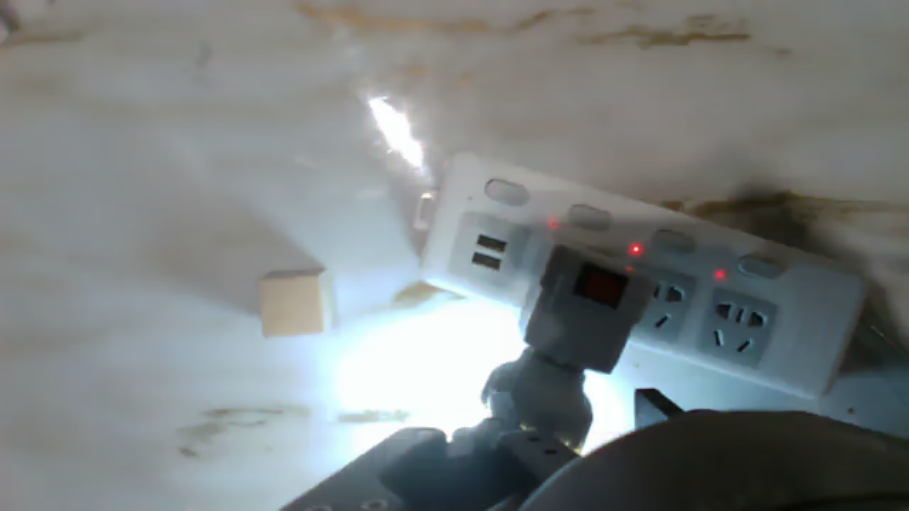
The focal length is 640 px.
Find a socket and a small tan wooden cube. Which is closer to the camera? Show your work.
Socket: at (740, 317), depth: about 29.3 cm
Small tan wooden cube: at (294, 291), depth: about 34.9 cm
Compare the depths: 29.3 < 34.9
Answer: socket
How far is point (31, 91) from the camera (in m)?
0.342
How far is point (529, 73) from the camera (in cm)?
33.8
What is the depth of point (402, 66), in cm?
33.9
